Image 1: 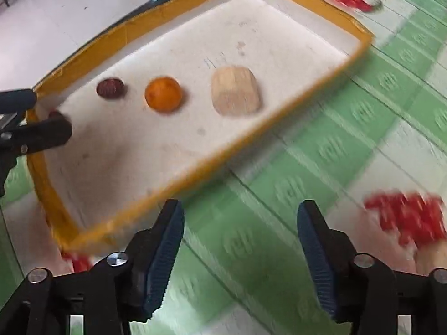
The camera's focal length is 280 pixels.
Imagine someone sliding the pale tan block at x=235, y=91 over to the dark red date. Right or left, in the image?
left
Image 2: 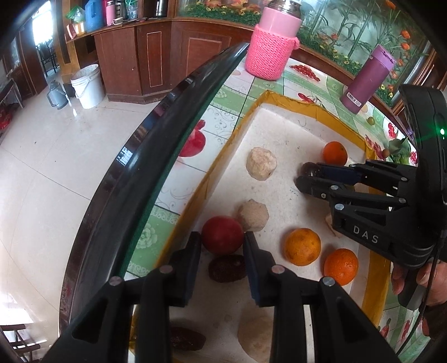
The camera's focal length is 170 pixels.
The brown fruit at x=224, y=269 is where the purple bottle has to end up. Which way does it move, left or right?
left
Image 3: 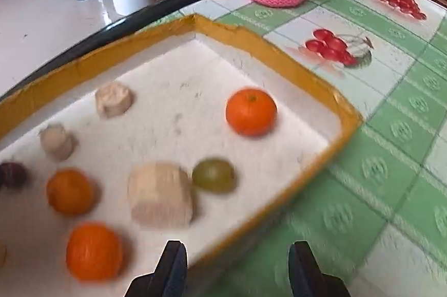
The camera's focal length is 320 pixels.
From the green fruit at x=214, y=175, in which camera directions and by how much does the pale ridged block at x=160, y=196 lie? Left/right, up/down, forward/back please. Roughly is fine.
left by 0.03 m, down by 0.01 m, back by 0.02 m
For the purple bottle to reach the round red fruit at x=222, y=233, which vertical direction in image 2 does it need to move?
down
